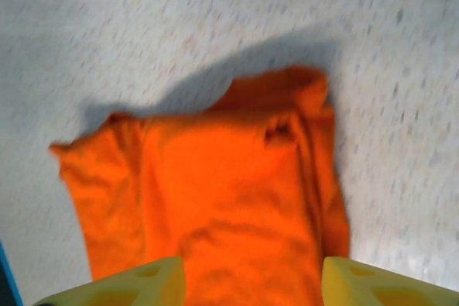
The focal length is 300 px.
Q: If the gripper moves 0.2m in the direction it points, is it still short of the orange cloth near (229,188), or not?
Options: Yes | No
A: No
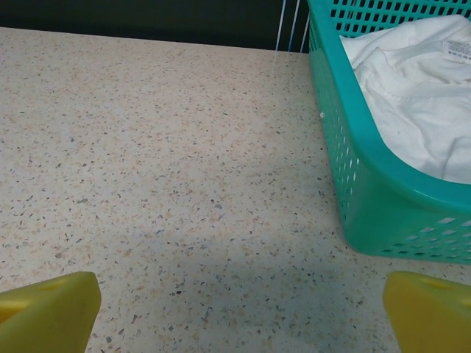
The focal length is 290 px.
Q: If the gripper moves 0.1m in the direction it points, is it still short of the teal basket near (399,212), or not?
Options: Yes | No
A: No
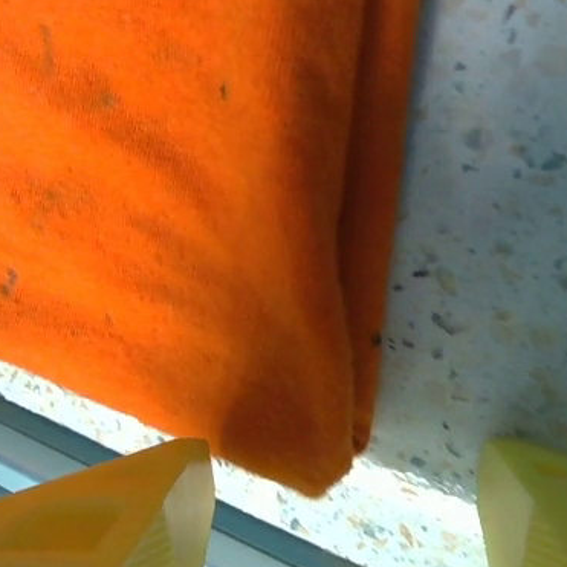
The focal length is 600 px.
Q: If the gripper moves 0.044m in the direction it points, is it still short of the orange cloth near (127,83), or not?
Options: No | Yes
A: No
